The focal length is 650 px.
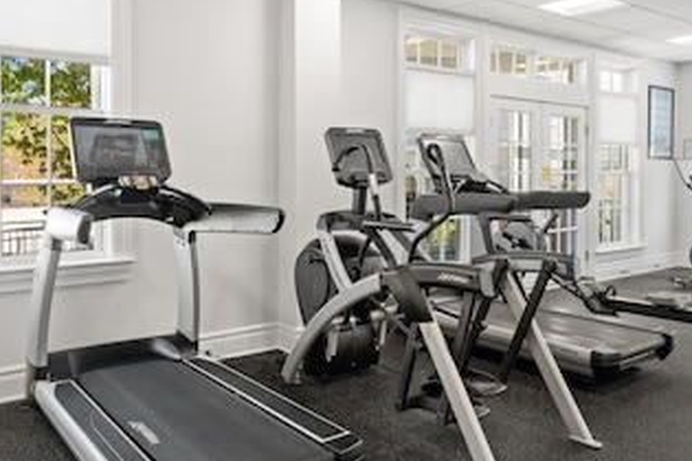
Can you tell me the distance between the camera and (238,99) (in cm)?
458

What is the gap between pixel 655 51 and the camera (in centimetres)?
772

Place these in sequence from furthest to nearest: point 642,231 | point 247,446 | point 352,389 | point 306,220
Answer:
point 642,231 > point 306,220 > point 352,389 > point 247,446

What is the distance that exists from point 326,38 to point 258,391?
2.66 m

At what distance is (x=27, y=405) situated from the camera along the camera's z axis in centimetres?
356

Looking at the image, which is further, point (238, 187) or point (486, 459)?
point (238, 187)

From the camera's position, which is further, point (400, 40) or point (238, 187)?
point (400, 40)

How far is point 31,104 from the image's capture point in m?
3.84

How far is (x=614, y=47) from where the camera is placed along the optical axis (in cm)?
751

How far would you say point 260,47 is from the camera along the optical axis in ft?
15.3

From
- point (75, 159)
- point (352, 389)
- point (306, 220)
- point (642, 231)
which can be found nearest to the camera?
point (75, 159)

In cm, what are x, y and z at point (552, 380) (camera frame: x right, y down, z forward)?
(101, 73, 330)

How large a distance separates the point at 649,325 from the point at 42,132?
15.1 ft

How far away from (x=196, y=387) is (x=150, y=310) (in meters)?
1.15

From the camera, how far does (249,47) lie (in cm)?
460

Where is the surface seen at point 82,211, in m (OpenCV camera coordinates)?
(-1.27, -0.10, 3.10)

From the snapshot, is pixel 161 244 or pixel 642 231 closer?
pixel 161 244

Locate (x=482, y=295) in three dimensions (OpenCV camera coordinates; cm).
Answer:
(62, 29, 306)

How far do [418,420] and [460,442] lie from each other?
319 mm

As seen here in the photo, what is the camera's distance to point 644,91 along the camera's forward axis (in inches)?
322

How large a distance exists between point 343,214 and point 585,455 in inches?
74.7

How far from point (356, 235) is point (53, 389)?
1.96 m

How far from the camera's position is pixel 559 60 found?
7.20m
